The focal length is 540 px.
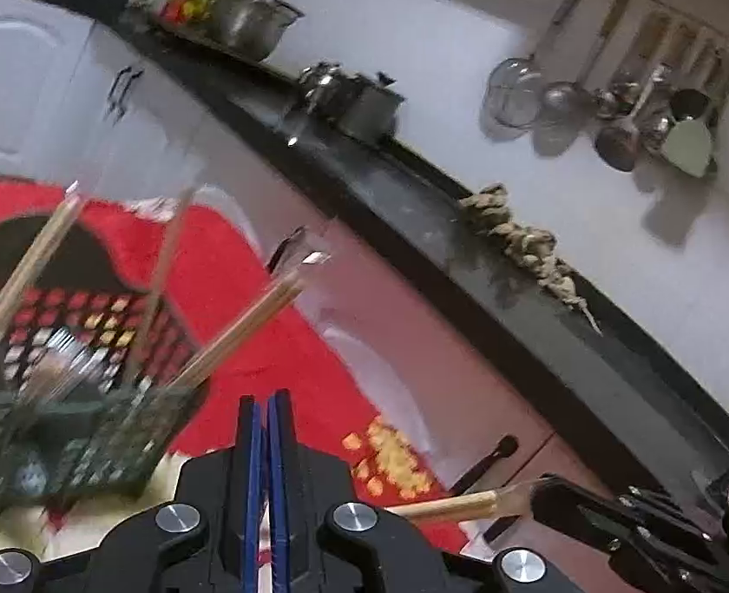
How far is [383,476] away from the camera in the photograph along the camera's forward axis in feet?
1.582

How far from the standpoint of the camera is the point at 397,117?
1.338 m

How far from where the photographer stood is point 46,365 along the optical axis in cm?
15.4

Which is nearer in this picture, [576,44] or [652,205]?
[652,205]

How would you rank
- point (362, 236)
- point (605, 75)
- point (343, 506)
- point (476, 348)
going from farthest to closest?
1. point (605, 75)
2. point (362, 236)
3. point (476, 348)
4. point (343, 506)

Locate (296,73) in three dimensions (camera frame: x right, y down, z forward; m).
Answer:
(-0.193, -0.699, 1.569)

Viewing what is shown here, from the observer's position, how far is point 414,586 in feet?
0.214

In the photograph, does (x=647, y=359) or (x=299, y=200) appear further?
(x=647, y=359)

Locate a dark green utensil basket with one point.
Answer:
(31,395)

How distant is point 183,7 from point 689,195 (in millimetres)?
1630

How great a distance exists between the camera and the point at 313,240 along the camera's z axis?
2.357 ft

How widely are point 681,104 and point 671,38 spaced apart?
181 millimetres

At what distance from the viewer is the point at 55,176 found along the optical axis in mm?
1406

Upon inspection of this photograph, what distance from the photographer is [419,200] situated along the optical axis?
912mm

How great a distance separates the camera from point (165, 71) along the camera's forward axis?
1.001 meters

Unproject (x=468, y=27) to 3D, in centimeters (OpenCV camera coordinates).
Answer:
(28.8, -66.6, 121.5)

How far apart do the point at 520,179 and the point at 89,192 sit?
3.429 ft

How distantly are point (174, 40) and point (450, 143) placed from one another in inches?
28.35
